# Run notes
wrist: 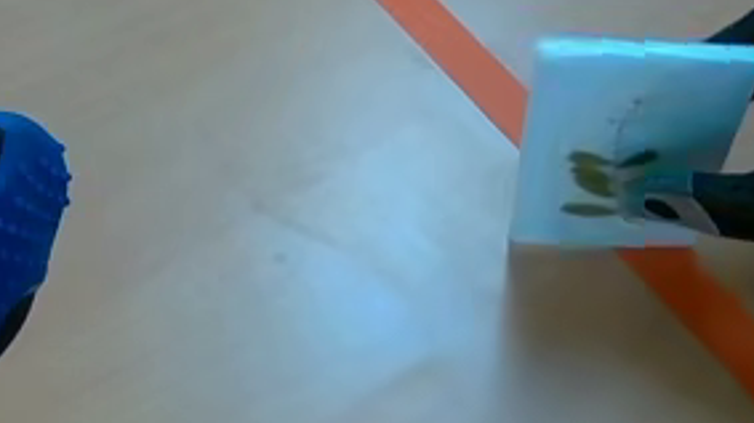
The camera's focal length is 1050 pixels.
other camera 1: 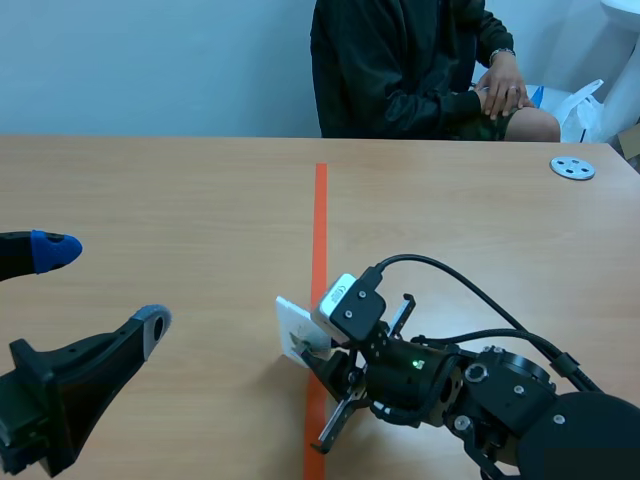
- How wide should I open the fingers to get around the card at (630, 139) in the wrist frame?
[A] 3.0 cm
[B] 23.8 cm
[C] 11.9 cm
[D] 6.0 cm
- D
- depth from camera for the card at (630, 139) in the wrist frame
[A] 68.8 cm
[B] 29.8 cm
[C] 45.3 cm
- B
